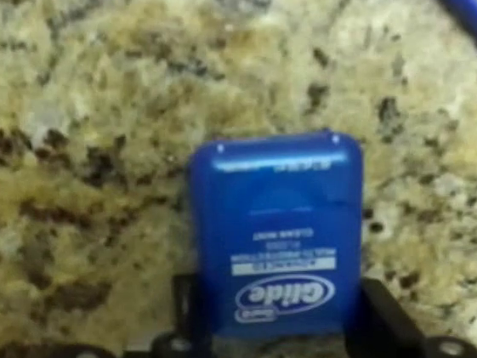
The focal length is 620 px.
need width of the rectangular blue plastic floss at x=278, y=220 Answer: approx. 4.0 cm
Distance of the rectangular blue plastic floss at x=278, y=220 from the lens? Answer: approx. 14.8 cm
